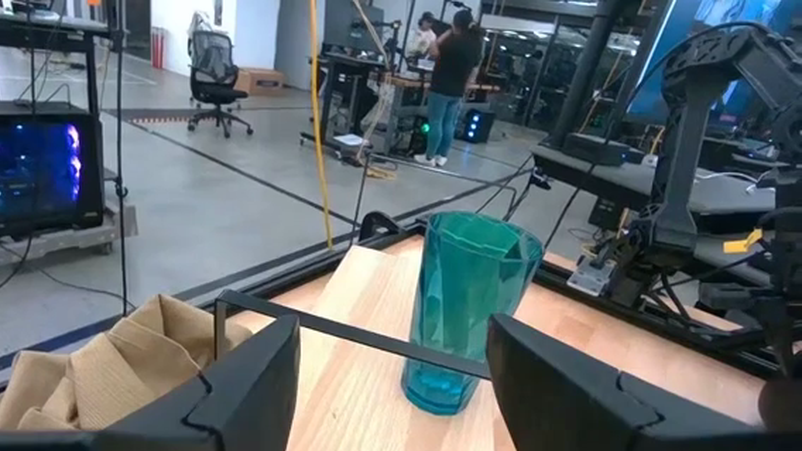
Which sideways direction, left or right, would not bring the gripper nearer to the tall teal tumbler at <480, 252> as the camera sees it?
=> Left
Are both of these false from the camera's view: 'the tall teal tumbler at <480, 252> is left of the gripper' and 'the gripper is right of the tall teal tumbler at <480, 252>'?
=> Yes
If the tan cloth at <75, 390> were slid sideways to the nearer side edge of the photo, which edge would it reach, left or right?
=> Left
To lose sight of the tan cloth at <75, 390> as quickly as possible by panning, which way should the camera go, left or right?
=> Right
